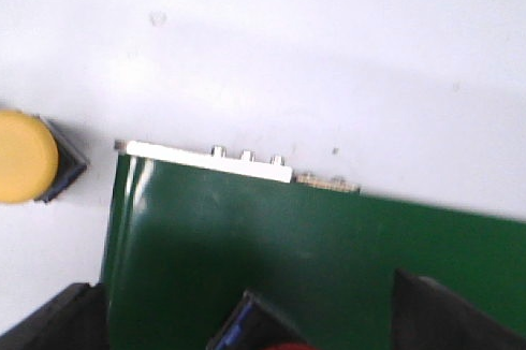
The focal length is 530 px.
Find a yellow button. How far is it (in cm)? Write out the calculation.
Position in the image: (6, 152)
Edges: (9, 111), (9, 202)
Size in the image = 202 - 111 = 91 px
Actual size ≈ 3.9 cm
Distance = focal length · actual size / size in the image = 530 · 3.9 / 91 = 22.7 cm
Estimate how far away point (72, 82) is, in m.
0.293
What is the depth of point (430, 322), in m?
0.102
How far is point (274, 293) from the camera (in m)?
0.245
